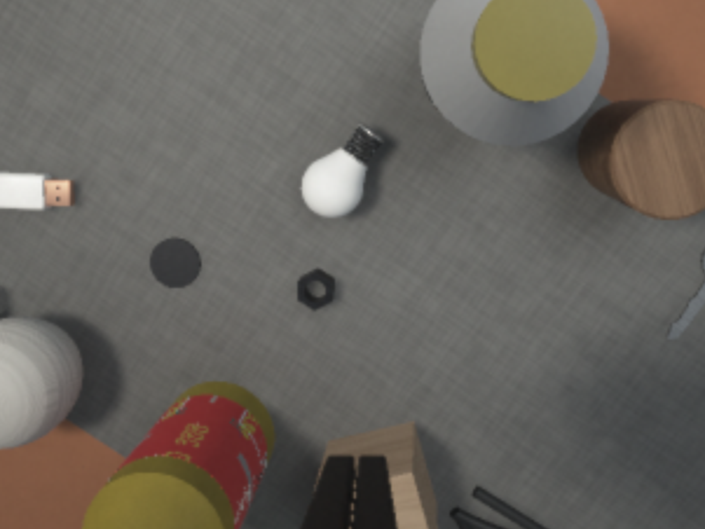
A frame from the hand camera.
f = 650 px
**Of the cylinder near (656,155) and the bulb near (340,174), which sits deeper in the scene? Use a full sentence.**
Between the cylinder near (656,155) and the bulb near (340,174), the more distant from the lens is the bulb.

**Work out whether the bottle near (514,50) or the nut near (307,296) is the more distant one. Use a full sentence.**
Of the two, the bottle near (514,50) and the nut near (307,296), the farther is the nut.

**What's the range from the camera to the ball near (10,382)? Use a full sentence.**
The ball near (10,382) appears at a camera distance of 0.286 m.

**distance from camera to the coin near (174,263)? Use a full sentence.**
In this image, the depth of the coin near (174,263) is roughly 0.317 m.

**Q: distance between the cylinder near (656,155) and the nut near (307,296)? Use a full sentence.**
The straight-line distance between the cylinder near (656,155) and the nut near (307,296) is 0.165 m.

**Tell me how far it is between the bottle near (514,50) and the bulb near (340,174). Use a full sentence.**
Measured point to point, the bottle near (514,50) and the bulb near (340,174) are 0.130 m apart.

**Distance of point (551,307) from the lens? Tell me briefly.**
The camera is separated from point (551,307) by 0.304 m.

